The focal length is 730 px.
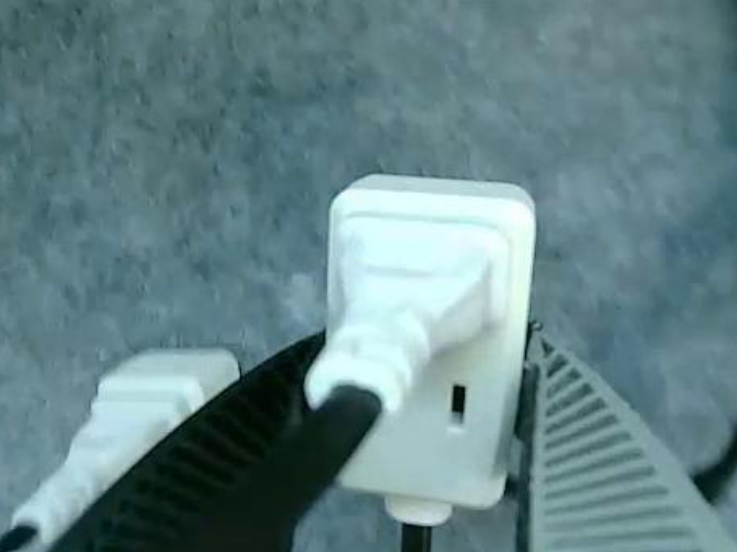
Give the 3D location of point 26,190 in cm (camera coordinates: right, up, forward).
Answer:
(-9.5, 2.4, 20.5)

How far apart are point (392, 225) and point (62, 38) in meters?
0.126

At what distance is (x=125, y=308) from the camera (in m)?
0.202

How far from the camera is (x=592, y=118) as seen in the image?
0.524 feet

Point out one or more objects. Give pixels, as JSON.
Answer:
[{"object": "white outlet socket", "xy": [470, 436]}]

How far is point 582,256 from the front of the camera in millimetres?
165

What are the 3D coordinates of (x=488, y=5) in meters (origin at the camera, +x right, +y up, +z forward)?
(0.027, 0.060, 0.162)

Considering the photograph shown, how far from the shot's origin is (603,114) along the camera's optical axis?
0.159 meters

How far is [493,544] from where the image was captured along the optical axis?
18.0 centimetres

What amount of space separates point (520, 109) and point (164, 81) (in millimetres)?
90

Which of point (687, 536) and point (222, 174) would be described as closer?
point (687, 536)

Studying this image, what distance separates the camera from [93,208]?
0.200m

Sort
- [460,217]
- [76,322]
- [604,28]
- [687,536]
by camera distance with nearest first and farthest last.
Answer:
[687,536] < [460,217] < [604,28] < [76,322]

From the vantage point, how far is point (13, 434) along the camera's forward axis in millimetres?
221

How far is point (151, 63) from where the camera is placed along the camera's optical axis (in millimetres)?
187

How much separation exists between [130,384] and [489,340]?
0.087 m

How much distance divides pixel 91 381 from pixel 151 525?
0.438 feet

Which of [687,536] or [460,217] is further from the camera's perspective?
[460,217]
